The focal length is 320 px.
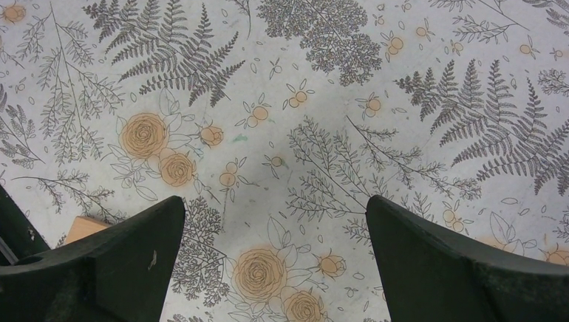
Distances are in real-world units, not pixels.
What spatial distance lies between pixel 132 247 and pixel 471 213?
0.809ft

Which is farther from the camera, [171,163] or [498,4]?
[498,4]

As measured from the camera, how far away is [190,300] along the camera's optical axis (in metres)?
0.24

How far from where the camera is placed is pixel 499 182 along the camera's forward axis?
25.5 centimetres

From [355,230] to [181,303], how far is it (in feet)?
0.47

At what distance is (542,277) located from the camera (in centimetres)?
5.2

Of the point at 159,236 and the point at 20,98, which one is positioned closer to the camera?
the point at 159,236

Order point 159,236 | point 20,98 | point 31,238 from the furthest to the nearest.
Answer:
point 20,98 > point 31,238 > point 159,236

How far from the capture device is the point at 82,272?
72 millimetres

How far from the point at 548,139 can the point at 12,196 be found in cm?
43.9

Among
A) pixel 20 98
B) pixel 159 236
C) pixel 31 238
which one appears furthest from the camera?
pixel 20 98

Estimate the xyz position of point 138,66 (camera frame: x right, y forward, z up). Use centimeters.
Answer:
(-12.7, 27.5, 8.2)

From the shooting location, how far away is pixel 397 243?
113mm

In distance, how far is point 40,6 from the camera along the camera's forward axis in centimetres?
28.6

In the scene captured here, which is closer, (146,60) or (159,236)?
(159,236)

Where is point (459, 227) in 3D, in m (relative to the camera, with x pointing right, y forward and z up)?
(0.135, 0.249, -0.051)

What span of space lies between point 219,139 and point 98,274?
190mm

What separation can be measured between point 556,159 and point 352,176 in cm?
16.3

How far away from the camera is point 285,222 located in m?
0.25

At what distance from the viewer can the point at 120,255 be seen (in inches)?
3.50

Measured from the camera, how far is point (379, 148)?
0.854 feet

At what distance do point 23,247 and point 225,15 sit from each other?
0.844 feet

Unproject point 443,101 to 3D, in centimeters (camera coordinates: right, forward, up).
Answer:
(13.1, 26.8, 4.9)
